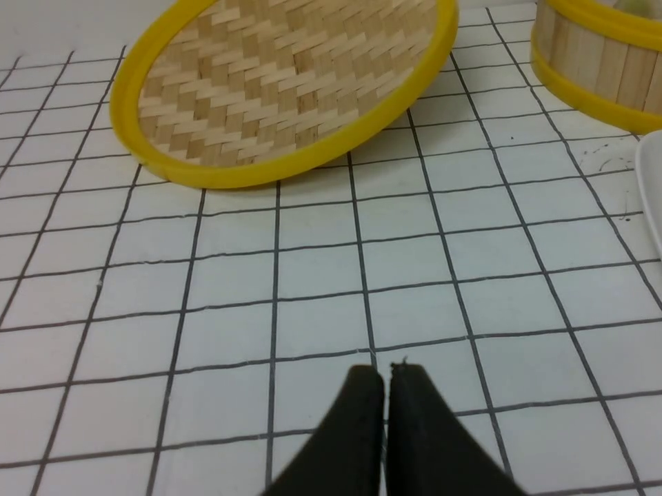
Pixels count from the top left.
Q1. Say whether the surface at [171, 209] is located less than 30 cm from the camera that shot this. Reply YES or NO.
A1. NO

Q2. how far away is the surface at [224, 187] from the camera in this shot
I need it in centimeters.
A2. Close to 38 cm.

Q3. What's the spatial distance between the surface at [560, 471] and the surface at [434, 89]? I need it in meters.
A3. ~0.32 m

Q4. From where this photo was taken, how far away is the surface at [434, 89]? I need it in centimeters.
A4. Estimated at 47 cm.

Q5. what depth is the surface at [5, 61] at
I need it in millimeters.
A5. Maybe 543 mm.

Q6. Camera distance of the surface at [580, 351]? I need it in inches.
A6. 11 in.

